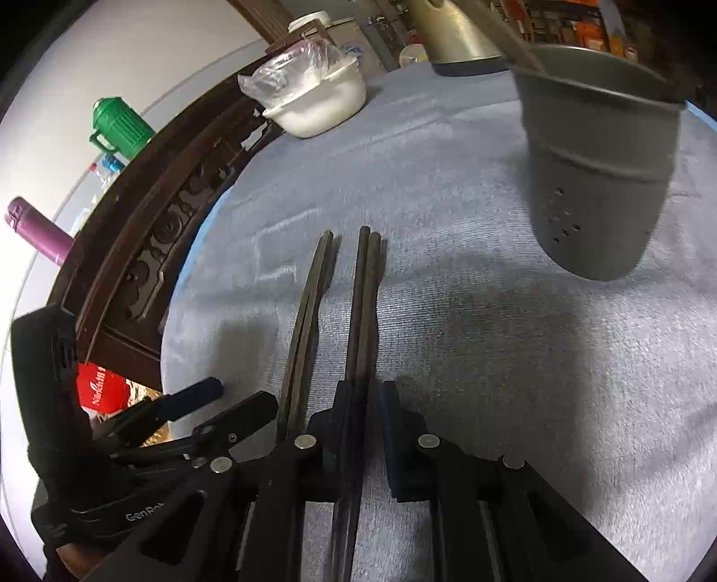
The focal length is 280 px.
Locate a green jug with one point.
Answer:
(119, 126)

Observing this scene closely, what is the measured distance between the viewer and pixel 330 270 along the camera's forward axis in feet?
0.633

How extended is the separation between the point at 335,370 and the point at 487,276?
0.099m

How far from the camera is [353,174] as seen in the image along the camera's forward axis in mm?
245

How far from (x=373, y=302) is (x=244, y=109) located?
1.973 feet

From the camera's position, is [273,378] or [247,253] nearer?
[273,378]

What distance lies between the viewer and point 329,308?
0.580 feet

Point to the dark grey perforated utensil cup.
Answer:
(596, 179)

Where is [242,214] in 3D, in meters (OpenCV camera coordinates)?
(-0.167, -0.140, 0.338)

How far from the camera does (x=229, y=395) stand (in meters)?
0.189

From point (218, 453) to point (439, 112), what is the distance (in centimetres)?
35.6

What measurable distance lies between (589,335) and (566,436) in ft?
0.153

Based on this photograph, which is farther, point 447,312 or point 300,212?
point 300,212

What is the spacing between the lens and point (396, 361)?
5.45 inches

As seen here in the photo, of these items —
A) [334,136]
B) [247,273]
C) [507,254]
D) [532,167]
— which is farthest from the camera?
[334,136]

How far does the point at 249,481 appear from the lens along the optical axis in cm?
6.4

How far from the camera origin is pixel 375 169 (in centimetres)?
23.3

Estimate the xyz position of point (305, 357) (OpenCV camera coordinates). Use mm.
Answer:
(-34, 25, 159)

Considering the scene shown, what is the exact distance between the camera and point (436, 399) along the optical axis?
120mm
